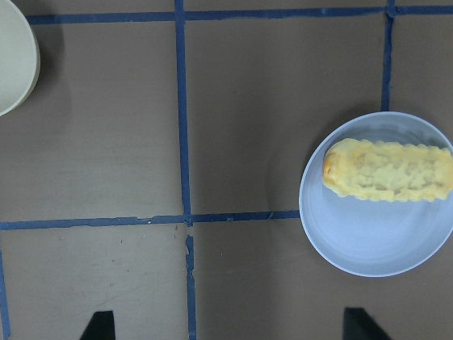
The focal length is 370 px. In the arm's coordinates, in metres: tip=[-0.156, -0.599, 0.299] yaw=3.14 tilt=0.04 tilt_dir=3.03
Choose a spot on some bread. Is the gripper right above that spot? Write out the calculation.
Bread: pixel (364, 170)
Spot straight below the gripper: (199, 201)
Gap right in the picture ≈ 0.182 m
Gap up in the picture ≈ 0.039 m
Picture right, in the arm's axes = (cos(yaw), sin(yaw)) = (cos(3.14), sin(3.14)) = (-1.000, 0.002)
Picture up, in the arm's axes = (-sin(yaw), cos(yaw)) = (-0.002, -1.000)
Move = gap right · picture right + gap up · picture up = 0.182 · (-1.000, 0.002) + 0.039 · (-0.002, -1.000) = (-0.182, -0.039) m
Goal = tip + move = (-0.156, -0.599) + (-0.182, -0.039) = (-0.338, -0.638) m
Length of the move = √((-0.182)² + (-0.039)²) = 0.186 m
Lined up (within 0.02 m)? 0.186 ≥ 0.02, so no
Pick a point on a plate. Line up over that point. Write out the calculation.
Plate: pixel (367, 238)
Spot straight below the gripper: (199, 201)
Gap right in the picture ≈ 0.212 m
Gap up in the picture ≈ -0.053 m
Picture right, in the arm's axes = (cos(yaw), sin(yaw)) = (cos(3.14), sin(3.14)) = (-1.000, 0.002)
Picture up, in the arm's axes = (-sin(yaw), cos(yaw)) = (-0.002, -1.000)
Move = gap right · picture right + gap up · picture up = 0.212 · (-1.000, 0.002) + (-0.053) · (-0.002, -1.000) = (-0.212, 0.053) m
Goal = tip + move = (-0.156, -0.599) + (-0.212, 0.053) = (-0.368, -0.546) m
Length of the move = √((-0.212)² + 0.053²) = 0.219 m
Lined up to begin with (within 0.02 m)? 0.219 ≥ 0.02, so no
